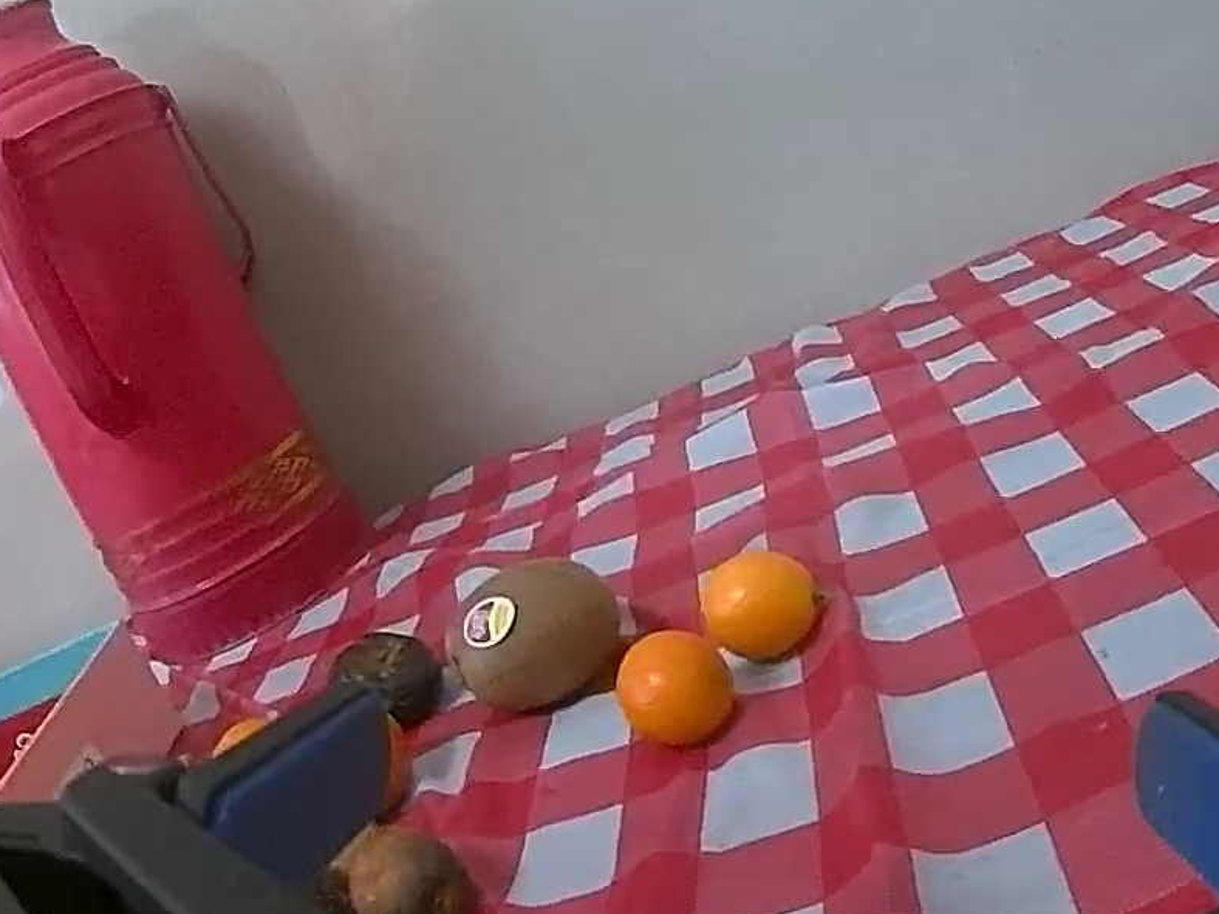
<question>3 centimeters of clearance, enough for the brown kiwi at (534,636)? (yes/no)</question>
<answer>no</answer>
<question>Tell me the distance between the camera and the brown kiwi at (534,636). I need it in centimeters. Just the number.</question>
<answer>34.6</answer>
